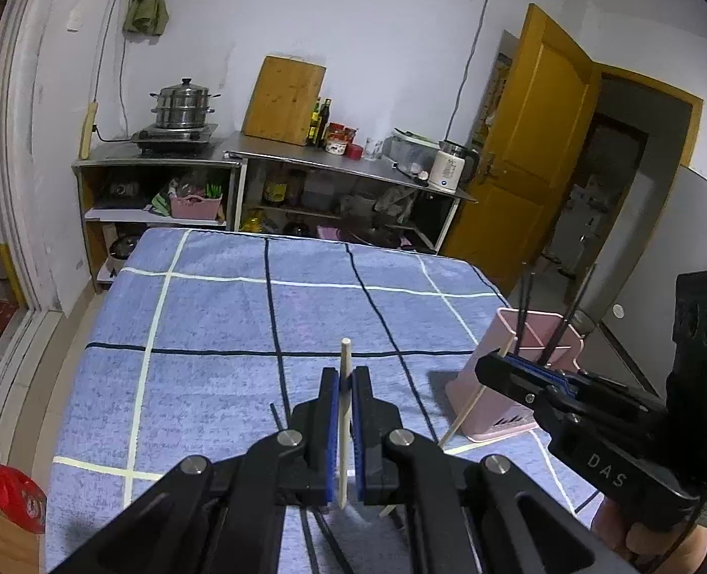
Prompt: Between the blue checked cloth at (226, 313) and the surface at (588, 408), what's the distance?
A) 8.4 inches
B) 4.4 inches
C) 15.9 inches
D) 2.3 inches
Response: C

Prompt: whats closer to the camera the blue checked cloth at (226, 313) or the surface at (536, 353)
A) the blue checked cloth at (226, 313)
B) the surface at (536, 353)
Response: B

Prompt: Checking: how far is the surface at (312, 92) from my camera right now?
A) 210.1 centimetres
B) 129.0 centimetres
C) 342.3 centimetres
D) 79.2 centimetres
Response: B

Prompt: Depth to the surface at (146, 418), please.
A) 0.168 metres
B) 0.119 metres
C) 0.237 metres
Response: C

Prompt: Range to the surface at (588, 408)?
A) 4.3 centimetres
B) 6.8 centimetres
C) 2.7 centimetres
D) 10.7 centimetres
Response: D

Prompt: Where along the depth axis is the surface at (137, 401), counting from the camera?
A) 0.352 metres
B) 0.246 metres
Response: B

